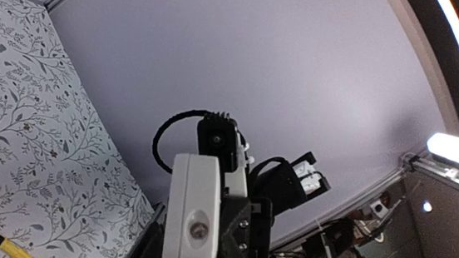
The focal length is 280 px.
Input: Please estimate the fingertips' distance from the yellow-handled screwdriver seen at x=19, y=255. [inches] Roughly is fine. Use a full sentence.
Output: The gap between the jaw tips and the yellow-handled screwdriver seen at x=19, y=255 is about 13 inches.
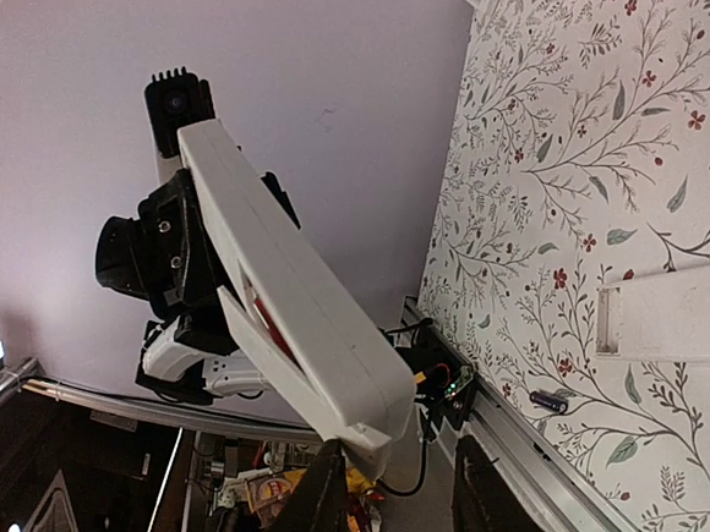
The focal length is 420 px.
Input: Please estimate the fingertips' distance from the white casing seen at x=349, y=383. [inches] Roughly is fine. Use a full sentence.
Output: The gap between the jaw tips and the white casing seen at x=349, y=383 is about 1 inch.
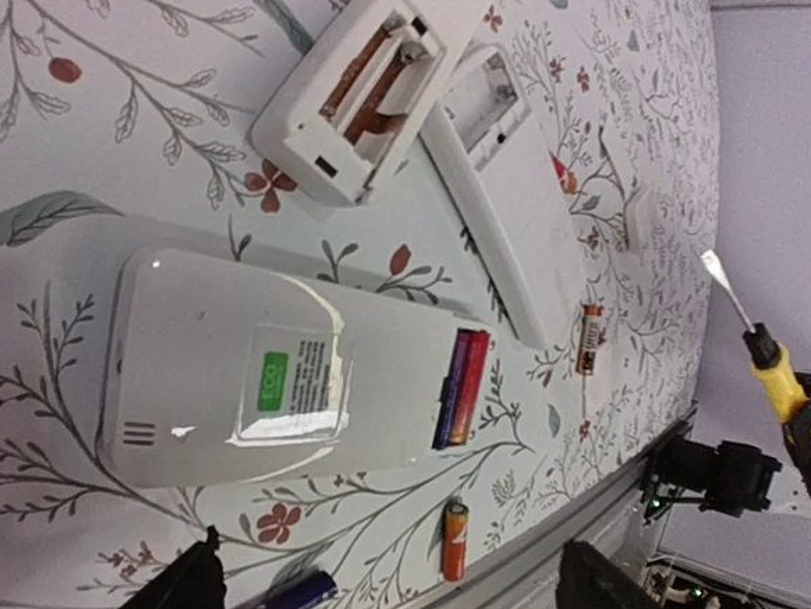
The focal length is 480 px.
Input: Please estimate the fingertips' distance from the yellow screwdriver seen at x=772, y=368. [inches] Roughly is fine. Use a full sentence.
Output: The gap between the jaw tips and the yellow screwdriver seen at x=772, y=368 is about 7 inches.
